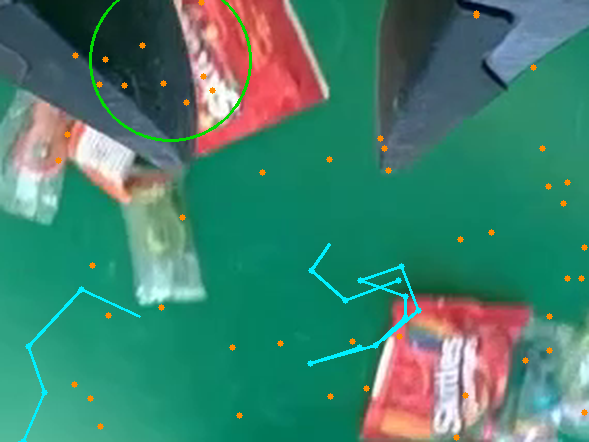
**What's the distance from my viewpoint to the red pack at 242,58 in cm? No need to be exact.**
32 cm

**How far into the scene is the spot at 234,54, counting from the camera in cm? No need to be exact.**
32 cm

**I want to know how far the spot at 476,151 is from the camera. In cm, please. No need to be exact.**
34 cm

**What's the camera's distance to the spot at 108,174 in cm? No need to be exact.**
33 cm

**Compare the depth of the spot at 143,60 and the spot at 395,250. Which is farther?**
the spot at 395,250

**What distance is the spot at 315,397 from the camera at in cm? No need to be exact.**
38 cm

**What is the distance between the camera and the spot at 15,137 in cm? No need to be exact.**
34 cm

